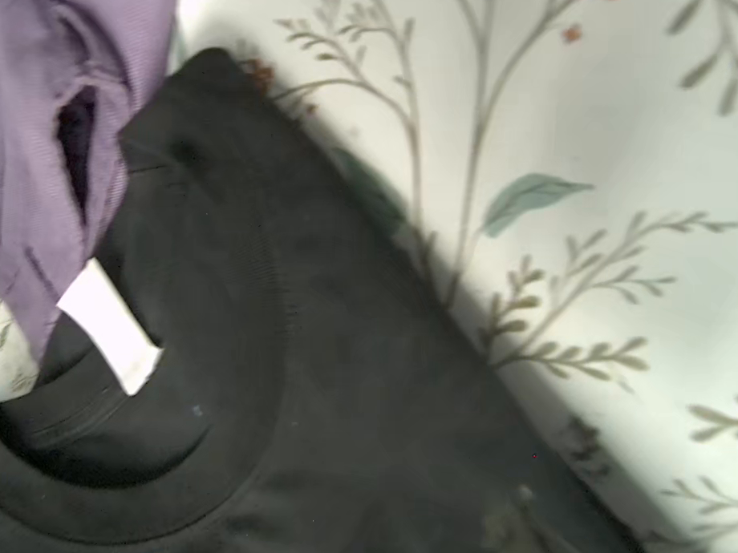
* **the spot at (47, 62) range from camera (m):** 0.180
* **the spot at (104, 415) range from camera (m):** 0.215
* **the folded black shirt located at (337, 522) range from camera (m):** 0.185
